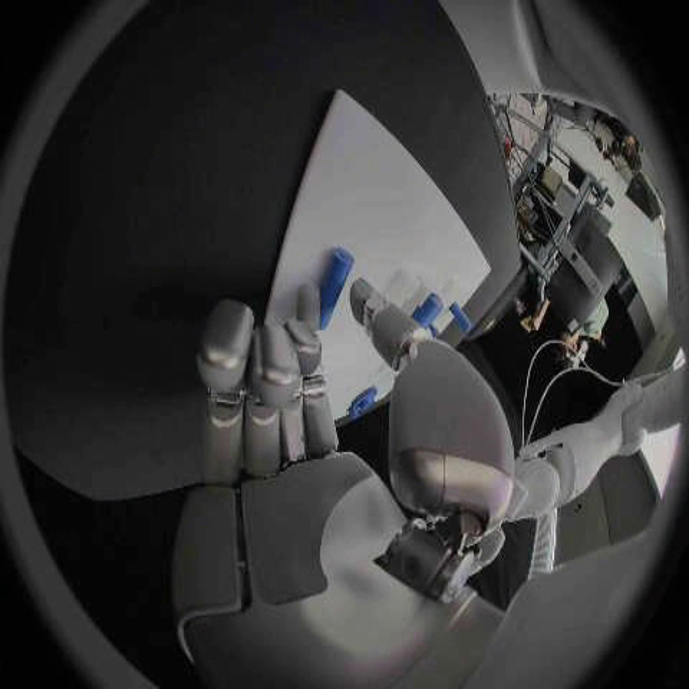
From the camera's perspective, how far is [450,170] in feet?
0.353

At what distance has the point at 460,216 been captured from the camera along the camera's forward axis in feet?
0.494

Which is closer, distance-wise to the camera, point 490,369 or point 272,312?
point 272,312

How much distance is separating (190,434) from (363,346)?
0.247 metres

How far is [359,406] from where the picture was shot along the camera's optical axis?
388 mm

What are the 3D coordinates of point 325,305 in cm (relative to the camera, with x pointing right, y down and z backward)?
(-1.0, -2.0, -12.7)

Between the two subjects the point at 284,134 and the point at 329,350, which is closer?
the point at 284,134

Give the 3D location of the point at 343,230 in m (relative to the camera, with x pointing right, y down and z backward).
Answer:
(0.003, -0.056, -0.113)

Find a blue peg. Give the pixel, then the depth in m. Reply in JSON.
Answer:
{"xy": [335, 283], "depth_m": 0.117}

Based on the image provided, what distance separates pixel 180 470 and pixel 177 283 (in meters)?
0.334

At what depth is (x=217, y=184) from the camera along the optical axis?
0.221 ft

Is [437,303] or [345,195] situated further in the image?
[437,303]

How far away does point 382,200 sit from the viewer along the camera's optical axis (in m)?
0.108

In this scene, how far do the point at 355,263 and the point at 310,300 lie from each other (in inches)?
1.66

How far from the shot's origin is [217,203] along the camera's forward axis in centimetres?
7.3

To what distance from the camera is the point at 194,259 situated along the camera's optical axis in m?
0.084

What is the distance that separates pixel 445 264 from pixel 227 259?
8.39 inches

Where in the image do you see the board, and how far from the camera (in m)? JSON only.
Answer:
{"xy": [368, 188], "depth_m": 0.098}

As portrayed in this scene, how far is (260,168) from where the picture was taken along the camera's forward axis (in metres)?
0.073
